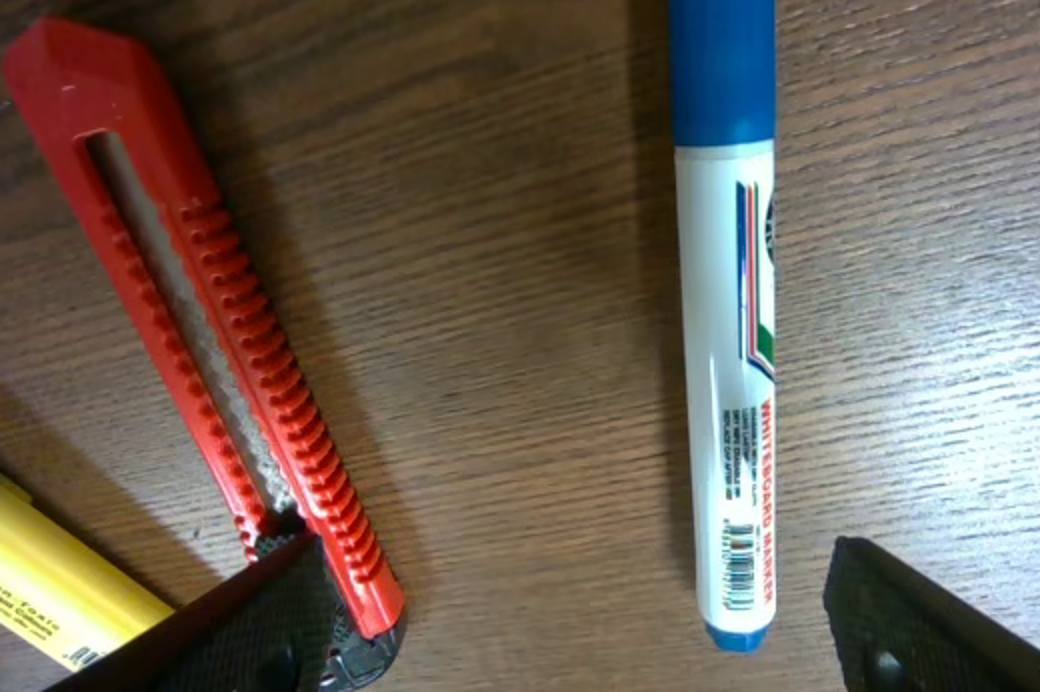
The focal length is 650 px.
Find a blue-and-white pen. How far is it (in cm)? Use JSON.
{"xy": [721, 1], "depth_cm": 8.8}
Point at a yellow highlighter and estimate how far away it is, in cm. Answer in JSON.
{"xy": [37, 581], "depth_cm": 14.3}
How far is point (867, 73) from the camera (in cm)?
10.1
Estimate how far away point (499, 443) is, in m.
0.134
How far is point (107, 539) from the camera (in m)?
0.156
